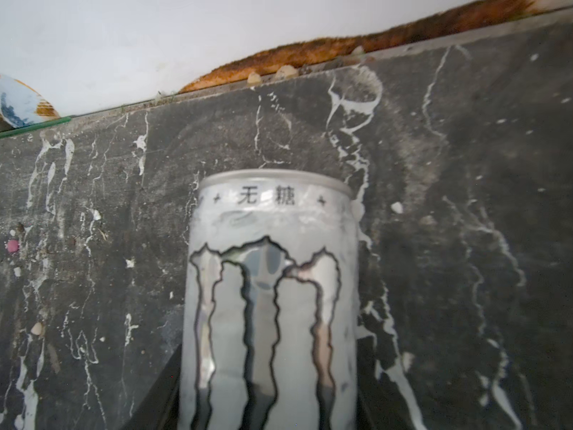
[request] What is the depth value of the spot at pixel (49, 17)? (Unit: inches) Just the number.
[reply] 5.1
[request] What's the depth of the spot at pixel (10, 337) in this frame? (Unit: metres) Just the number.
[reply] 0.146
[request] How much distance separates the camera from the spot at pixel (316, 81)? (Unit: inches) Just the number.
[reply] 5.7
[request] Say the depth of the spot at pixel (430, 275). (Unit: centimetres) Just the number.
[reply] 11.4
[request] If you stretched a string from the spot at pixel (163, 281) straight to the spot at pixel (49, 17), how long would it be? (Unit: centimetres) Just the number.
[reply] 15.9
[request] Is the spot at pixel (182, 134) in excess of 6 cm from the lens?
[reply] Yes
